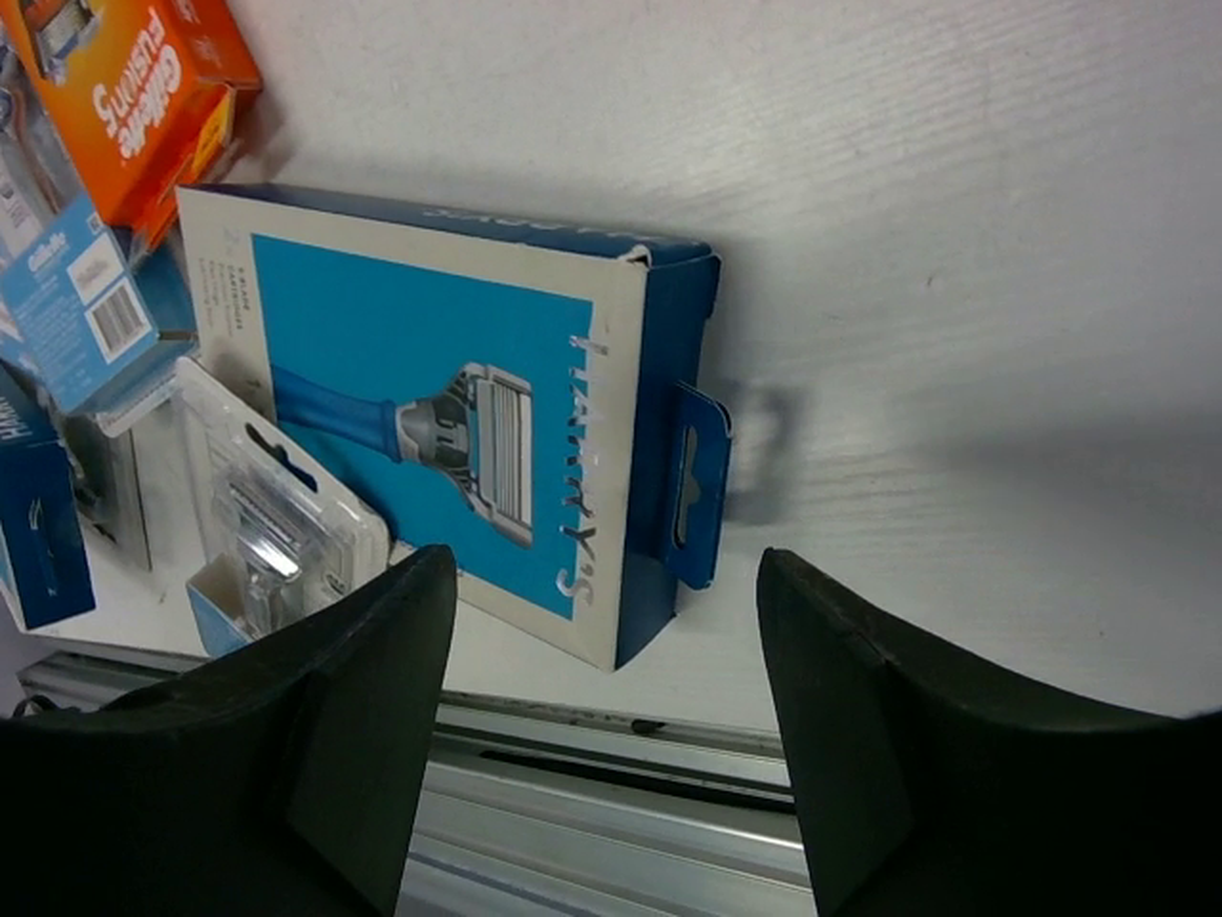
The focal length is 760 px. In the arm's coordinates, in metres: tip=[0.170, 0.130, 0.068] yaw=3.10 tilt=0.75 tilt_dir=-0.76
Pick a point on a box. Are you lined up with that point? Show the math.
Box: pixel (485, 371)
Going straight down, the gripper lands at: (701, 473)
Gap right in the image ≈ -0.063 m
Gap up in the image ≈ 0.017 m
Image right, in the arm's axes = (cos(yaw), sin(yaw)) = (cos(3.10), sin(3.10)) = (-0.999, 0.042)
Image up, in the arm's axes = (-sin(yaw), cos(yaw)) = (-0.042, -0.999)
Move = gap right · image right + gap up · image up = -0.063 · (-0.999, 0.042) + 0.017 · (-0.042, -0.999) = (0.062, -0.020) m
Goal = tip + move = (0.170, 0.130) + (0.062, -0.020) = (0.232, 0.110) m
Length of the move = √(0.062² + (-0.020)²) = 0.065 m
Lined up (within 0.02 m)? 0.065 ≥ 0.02, so no
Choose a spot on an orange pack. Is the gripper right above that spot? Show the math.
Orange pack: pixel (142, 81)
Going straight down, the gripper lands at: (701, 473)
Gap right in the image ≈ -0.227 m
Gap up in the image ≈ 0.094 m
Image right, in the arm's axes = (cos(yaw), sin(yaw)) = (cos(3.10), sin(3.10)) = (-0.999, 0.042)
Image up, in the arm's axes = (-sin(yaw), cos(yaw)) = (-0.042, -0.999)
Move = gap right · image right + gap up · image up = -0.227 · (-0.999, 0.042) + 0.094 · (-0.042, -0.999) = (0.223, -0.103) m
Goal = tip + move = (0.170, 0.130) + (0.223, -0.103) = (0.393, 0.027) m
Length of the move = √(0.223² + (-0.103)²) = 0.246 m
Lined up (within 0.02 m)? 0.246 ≥ 0.02, so no
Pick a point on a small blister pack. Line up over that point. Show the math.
Small blister pack: pixel (291, 535)
Going straight down, the gripper lands at: (701, 473)
Gap right in the image ≈ -0.151 m
Gap up in the image ≈ -0.056 m
Image right, in the arm's axes = (cos(yaw), sin(yaw)) = (cos(3.10), sin(3.10)) = (-0.999, 0.042)
Image up, in the arm's axes = (-sin(yaw), cos(yaw)) = (-0.042, -0.999)
Move = gap right · image right + gap up · image up = -0.151 · (-0.999, 0.042) + (-0.056) · (-0.042, -0.999) = (0.153, 0.050) m
Goal = tip + move = (0.170, 0.130) + (0.153, 0.050) = (0.323, 0.180) m
Length of the move = √(0.153² + 0.050²) = 0.161 m
Already lined up (within 0.02 m)? 0.161 ≥ 0.02, so no
